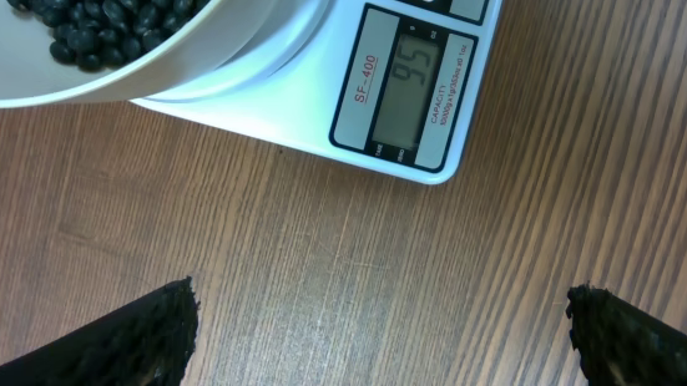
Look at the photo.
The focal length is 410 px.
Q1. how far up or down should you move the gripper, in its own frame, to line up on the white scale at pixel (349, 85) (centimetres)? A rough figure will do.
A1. Up: 2cm.

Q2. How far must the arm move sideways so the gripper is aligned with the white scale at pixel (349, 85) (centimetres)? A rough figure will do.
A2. Left: 2cm.

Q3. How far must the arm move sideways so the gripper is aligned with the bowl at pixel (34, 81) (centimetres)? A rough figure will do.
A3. Left: 13cm.

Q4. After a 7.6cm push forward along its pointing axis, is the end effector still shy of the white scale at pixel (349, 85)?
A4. Yep.

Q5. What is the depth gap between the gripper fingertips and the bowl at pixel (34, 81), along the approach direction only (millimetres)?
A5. 74mm.

